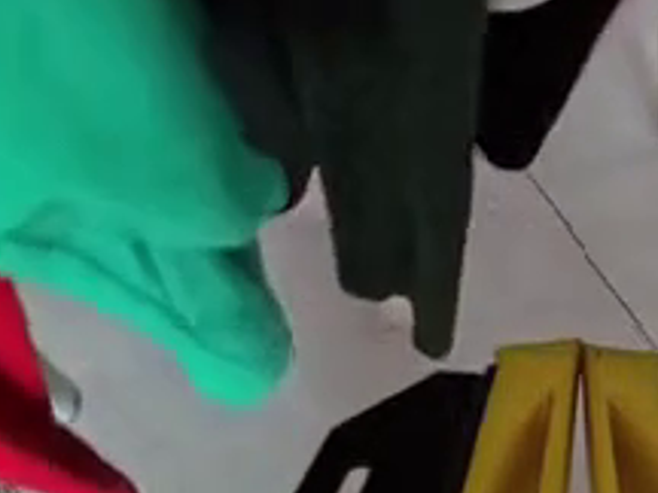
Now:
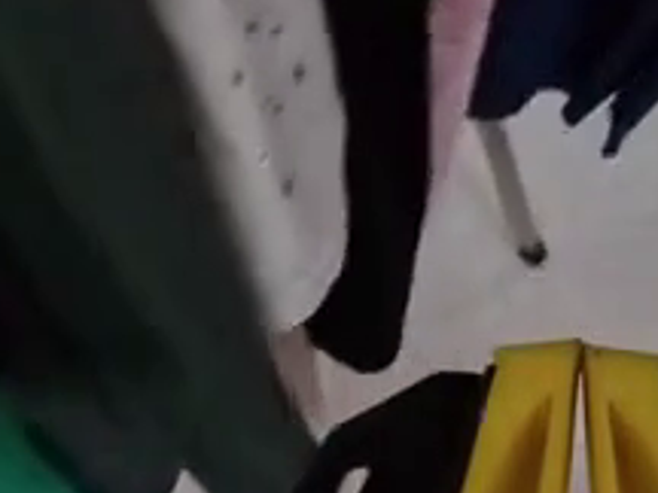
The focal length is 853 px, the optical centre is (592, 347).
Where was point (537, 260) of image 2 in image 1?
out of view
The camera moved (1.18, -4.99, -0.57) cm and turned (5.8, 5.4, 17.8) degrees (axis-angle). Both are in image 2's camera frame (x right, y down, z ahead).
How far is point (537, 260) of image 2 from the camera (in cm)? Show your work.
Same point in image 1: out of view, so can't triangulate
Depth by eye ≈ 136.1 cm
